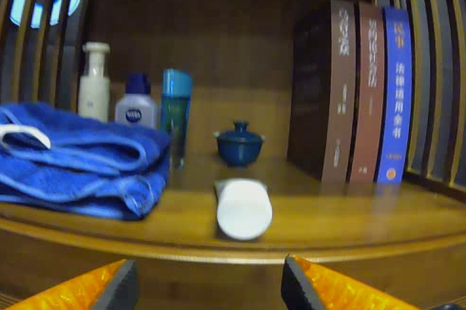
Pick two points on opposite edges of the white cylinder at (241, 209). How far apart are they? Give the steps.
True size ≈ 3.6 cm
Edge pixels: (216, 209), (272, 209)
Size in pixels = 272 − 216 = 56 px
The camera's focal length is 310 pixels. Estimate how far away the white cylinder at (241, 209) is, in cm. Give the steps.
Distance from the camera = focal length × true size / size in pixels = 310 × 3.6 / 56 = 19.9 cm
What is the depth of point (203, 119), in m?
0.534
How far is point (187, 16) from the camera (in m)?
0.510
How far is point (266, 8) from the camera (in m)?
0.505
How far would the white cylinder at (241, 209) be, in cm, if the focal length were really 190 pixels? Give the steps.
Distance from the camera = focal length × true size / size in pixels = 190 × 3.6 / 56 = 12.2 cm
